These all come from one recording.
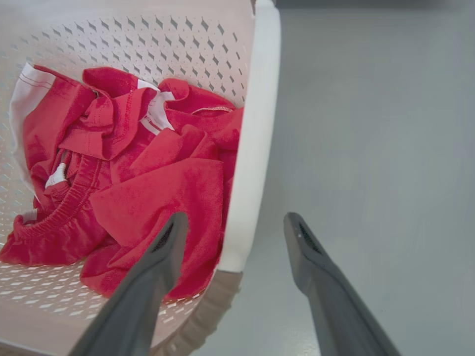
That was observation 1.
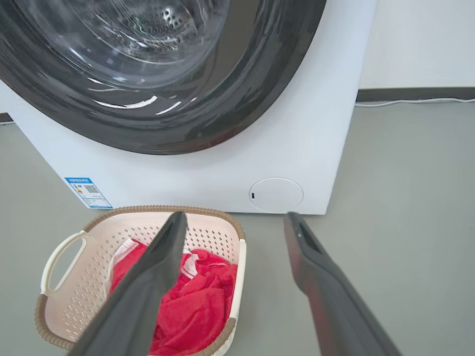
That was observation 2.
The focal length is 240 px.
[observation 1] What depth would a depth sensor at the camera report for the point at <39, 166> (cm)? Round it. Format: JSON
{"value_cm": 20}
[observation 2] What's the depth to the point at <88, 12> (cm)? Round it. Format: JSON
{"value_cm": 34}
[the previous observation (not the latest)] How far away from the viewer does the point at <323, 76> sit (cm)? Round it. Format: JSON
{"value_cm": 18}
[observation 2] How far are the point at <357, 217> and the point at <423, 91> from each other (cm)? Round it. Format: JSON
{"value_cm": 55}
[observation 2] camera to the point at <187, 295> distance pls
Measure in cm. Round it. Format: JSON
{"value_cm": 34}
